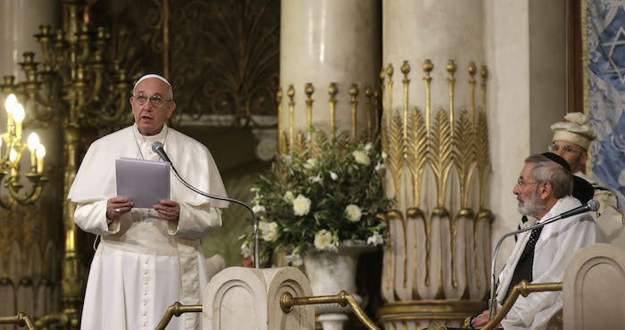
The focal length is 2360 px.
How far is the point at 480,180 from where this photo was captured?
16.2 metres

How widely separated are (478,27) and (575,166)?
225 cm

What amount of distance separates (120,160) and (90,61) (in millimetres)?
8489

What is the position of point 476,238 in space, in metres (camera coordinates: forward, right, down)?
(15.98, 1.11, 0.50)

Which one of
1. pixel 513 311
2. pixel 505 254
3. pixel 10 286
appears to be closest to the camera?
pixel 513 311

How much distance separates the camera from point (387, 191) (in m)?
16.5

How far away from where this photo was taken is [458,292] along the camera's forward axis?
51.8ft

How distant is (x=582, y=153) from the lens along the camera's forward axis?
572 inches

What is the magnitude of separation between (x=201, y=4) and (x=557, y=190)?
11.1 metres

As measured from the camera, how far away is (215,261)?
46.1ft

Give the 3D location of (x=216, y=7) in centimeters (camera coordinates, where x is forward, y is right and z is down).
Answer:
(2295, -93, -153)

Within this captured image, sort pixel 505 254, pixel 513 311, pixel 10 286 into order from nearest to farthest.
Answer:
pixel 513 311 < pixel 505 254 < pixel 10 286

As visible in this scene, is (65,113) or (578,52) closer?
(578,52)

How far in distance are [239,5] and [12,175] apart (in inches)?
231

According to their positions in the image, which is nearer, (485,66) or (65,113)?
(485,66)

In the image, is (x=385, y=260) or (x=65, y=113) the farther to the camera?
(x=65, y=113)

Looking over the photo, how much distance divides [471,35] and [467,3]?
0.23 metres

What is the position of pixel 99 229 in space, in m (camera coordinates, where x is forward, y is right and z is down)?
(12.59, -1.14, 0.35)

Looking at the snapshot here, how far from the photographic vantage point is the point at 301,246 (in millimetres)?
15914

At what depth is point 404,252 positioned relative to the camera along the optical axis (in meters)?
16.1

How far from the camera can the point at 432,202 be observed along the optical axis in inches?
632

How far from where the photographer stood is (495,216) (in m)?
16.2

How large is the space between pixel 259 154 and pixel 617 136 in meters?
8.33
